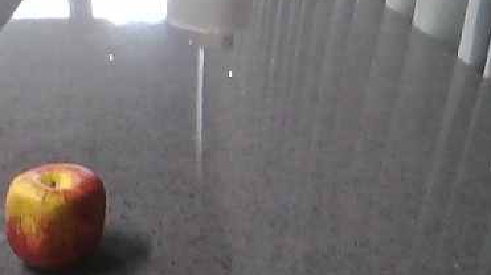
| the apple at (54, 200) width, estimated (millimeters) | 68 |
